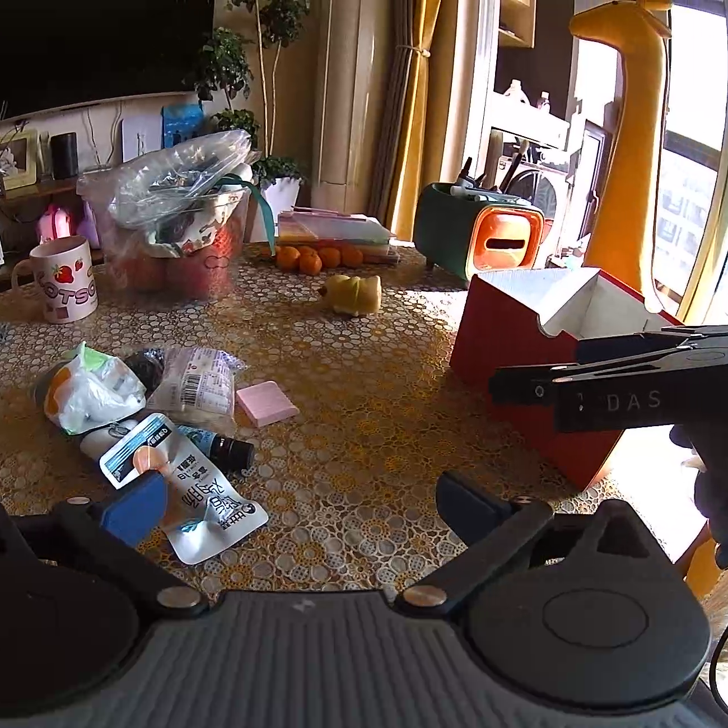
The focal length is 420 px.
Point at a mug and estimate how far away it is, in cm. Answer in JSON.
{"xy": [66, 280], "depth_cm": 44.6}
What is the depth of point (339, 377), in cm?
41.2
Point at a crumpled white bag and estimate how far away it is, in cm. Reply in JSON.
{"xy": [94, 387], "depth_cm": 28.3}
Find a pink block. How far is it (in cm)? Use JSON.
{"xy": [266, 404], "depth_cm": 36.6}
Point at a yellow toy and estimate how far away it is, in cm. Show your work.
Position in the image: (355, 294)
Opposite edges: (323, 295), (381, 297)
Size in pixels = √((381 − 323)² + (297 − 295)²) = 58 px
Physical size ≈ 7.1 cm
Depth = focal length × physical size ÷ size in pixels = 420 × 7.1 ÷ 58 = 51.4 cm
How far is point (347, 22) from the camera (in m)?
1.309
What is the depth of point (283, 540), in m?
0.259
